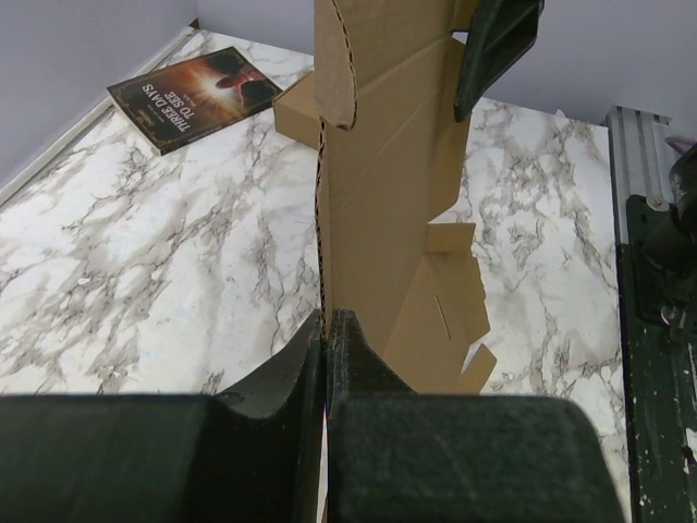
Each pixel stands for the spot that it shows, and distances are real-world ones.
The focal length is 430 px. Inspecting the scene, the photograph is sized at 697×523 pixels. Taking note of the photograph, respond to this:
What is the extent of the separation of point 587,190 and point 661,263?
5.54 inches

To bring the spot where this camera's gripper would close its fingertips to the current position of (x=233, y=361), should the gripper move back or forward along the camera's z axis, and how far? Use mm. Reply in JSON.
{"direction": "forward", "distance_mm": 257}

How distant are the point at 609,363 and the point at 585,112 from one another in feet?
1.55

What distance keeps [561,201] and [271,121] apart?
1.366 ft

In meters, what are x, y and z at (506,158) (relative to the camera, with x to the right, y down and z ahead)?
(0.220, -0.155, 0.606)

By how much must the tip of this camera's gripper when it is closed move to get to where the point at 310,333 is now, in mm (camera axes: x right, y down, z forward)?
(-4, 0, -32)

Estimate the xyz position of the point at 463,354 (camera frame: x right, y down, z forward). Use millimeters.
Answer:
(103, 81, 397)

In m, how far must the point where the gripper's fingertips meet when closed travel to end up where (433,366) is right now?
0.22

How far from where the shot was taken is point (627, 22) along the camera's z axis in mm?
598

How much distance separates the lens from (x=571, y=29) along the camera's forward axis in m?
0.62

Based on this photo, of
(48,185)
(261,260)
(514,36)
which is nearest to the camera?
(514,36)

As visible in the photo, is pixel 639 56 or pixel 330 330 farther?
pixel 639 56

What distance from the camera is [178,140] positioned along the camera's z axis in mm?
568

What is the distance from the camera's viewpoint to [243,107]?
0.62 meters

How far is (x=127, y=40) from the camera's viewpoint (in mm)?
644

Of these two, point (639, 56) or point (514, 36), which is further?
point (639, 56)

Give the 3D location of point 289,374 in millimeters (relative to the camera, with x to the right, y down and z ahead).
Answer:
(-13, 22, 89)

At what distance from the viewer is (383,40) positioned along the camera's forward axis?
149 millimetres

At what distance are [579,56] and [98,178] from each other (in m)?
0.71

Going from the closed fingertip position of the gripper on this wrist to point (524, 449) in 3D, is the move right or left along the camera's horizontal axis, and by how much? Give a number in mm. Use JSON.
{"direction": "right", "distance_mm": 20}

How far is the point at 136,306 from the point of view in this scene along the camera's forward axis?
1.415 ft

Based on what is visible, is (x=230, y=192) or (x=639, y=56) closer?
(x=230, y=192)

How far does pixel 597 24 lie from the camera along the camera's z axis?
0.61 meters

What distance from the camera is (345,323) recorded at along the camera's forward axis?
0.419 ft

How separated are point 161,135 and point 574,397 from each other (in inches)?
22.90

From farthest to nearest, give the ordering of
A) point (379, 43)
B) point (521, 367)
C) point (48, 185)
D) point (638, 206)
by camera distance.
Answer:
point (638, 206) > point (48, 185) > point (521, 367) > point (379, 43)

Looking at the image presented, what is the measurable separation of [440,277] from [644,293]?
0.28 meters
